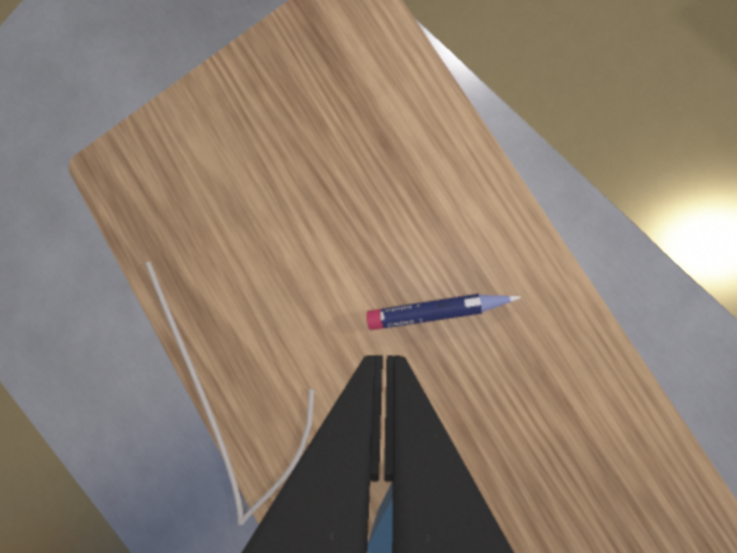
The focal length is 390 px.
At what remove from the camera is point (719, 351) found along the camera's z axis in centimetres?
30.5

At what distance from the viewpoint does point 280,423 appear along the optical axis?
1.241 ft

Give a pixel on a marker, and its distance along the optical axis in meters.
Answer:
(434,310), 0.333 meters

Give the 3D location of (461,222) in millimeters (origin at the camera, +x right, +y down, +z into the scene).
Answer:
(85, -50, 347)

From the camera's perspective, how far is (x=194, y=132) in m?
0.400

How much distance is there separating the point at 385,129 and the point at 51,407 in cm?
44.2

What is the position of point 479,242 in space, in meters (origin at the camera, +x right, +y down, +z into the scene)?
(0.100, -0.031, 0.344)

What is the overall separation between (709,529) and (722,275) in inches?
44.80

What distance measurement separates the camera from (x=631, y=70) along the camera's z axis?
3.795 feet

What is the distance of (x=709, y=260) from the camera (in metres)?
1.109

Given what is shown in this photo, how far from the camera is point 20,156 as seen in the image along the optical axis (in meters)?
0.439

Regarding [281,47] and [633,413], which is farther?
[281,47]

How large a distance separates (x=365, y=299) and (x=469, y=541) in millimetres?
300

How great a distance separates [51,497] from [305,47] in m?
1.906

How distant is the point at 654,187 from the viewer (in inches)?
44.89

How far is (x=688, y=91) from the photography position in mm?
1124

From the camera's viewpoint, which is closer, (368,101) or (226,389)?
(368,101)
